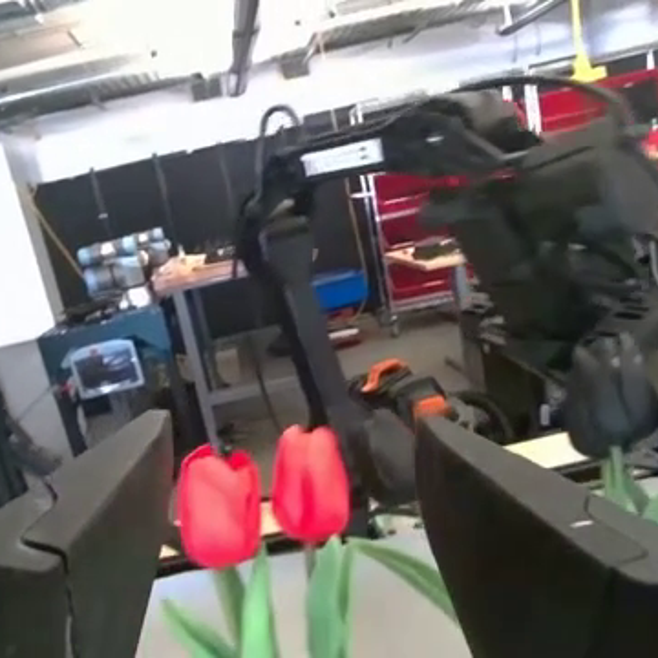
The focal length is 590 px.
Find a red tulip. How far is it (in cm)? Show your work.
Pixel: (216, 477)
Edges: (219, 454), (219, 567)
Size in pixels = 567 − 454 = 113 px
True size ≈ 4.4 cm
Depth = focal length × true size ÷ size in pixels = 590 × 4.4 ÷ 113 = 23.0 cm
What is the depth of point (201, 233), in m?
4.46
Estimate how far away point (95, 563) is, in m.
0.07
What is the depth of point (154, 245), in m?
3.13
